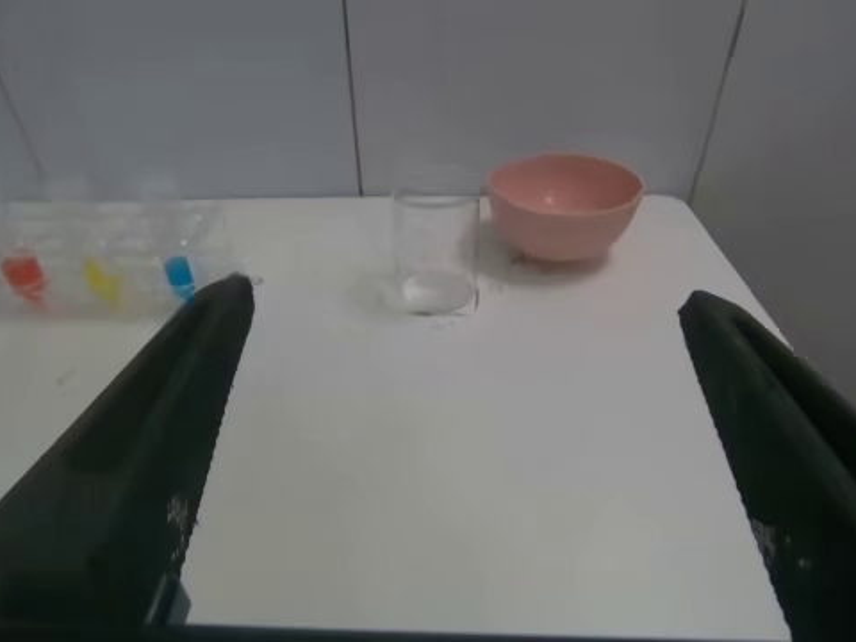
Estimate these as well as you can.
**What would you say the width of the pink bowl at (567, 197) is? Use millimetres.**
126 millimetres.

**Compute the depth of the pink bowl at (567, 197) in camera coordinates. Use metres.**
0.618 metres.

